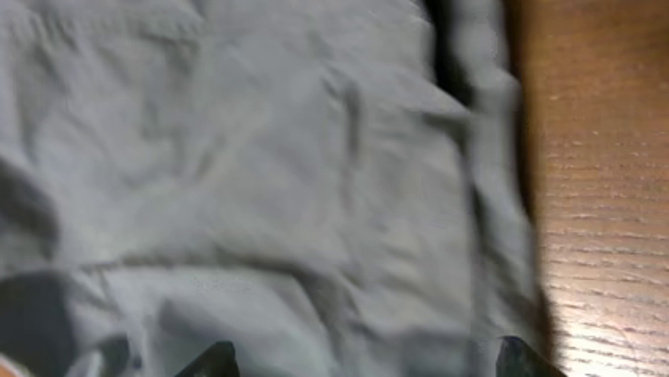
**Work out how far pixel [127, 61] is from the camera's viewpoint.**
Around 31.7 centimeters

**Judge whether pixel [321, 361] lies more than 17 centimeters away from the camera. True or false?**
True

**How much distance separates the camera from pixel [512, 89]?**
Around 19.3 centimeters

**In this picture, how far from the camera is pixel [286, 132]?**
Around 25.4 centimeters

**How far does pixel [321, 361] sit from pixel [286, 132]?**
Around 11.1 centimeters

